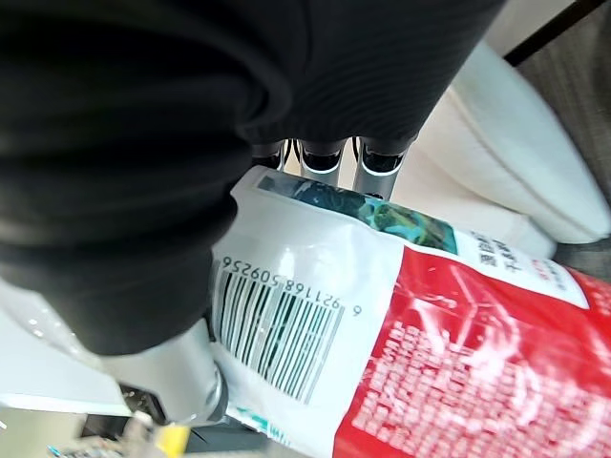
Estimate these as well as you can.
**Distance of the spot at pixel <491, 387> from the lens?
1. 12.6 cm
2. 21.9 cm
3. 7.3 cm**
3

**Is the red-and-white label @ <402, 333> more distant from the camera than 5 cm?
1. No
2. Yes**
2

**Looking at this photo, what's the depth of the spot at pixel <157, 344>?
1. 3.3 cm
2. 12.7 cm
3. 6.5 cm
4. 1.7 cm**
3

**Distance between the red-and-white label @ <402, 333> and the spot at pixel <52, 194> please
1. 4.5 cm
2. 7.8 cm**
2

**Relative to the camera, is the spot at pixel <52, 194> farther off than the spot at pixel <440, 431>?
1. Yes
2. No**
2

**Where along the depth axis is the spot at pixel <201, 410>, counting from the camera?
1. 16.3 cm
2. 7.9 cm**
2

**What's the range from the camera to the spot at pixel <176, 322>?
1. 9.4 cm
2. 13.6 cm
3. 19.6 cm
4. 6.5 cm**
4

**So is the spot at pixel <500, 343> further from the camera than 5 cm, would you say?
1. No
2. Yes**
2

